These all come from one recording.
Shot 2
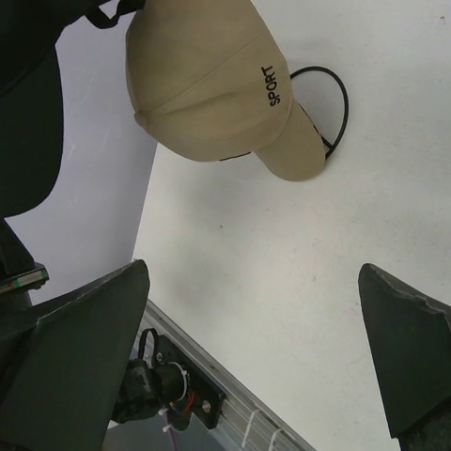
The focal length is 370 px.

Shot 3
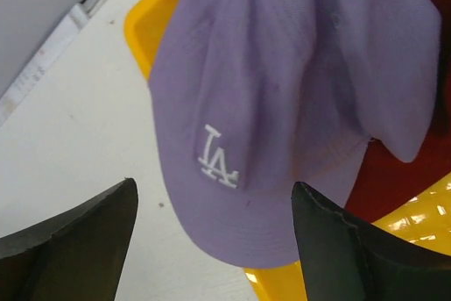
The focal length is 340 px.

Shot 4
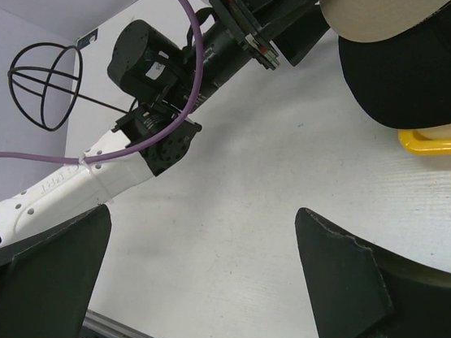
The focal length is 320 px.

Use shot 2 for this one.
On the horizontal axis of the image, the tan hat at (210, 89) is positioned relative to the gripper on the left.
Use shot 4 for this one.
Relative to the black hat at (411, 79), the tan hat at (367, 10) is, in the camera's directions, 32 millimeters left, 62 millimeters up and 9 millimeters forward.
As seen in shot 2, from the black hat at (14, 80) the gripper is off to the right.
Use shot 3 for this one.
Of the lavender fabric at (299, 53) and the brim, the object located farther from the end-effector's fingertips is the brim.
